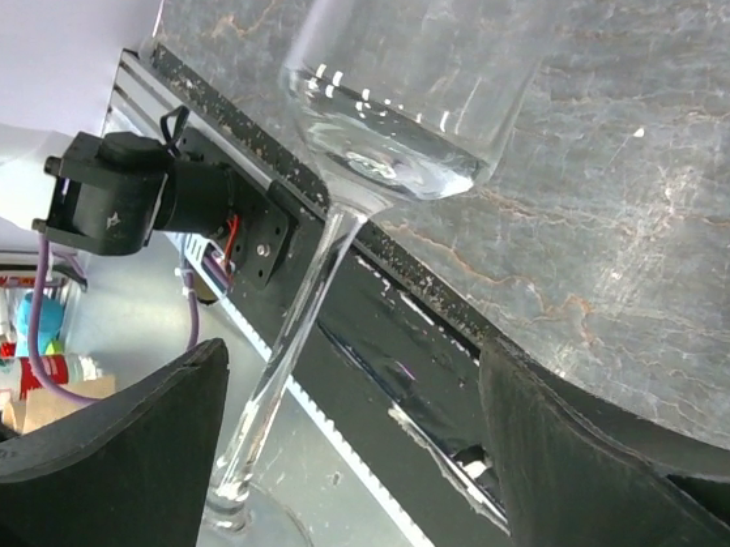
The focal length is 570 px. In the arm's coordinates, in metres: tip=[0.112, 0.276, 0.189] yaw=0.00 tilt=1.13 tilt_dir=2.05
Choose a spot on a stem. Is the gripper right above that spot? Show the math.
Stem: at (329, 257)
Going straight down, the gripper lands at: (614, 330)
Error right in the picture ≈ -0.010 m
Error up in the picture ≈ 0.025 m
Picture right, in the arm's axes = (cos(yaw), sin(yaw)) = (cos(0.00), sin(0.00)) = (1.000, 0.000)
Picture up, in the arm's axes = (-sin(yaw), cos(yaw)) = (0.000, 1.000)
Move = error right × picture right + error up × picture up = -0.010 × (1.000, 0.000) + 0.025 × (0.000, 1.000) = (-0.010, 0.025) m
Target = tip + move = (0.112, 0.276) + (-0.010, 0.025) = (0.102, 0.301) m
Length of the move = √((-0.010)² + 0.025²) = 0.027 m
Lined up (within 0.02 m)? 0.027 ≥ 0.02, so no
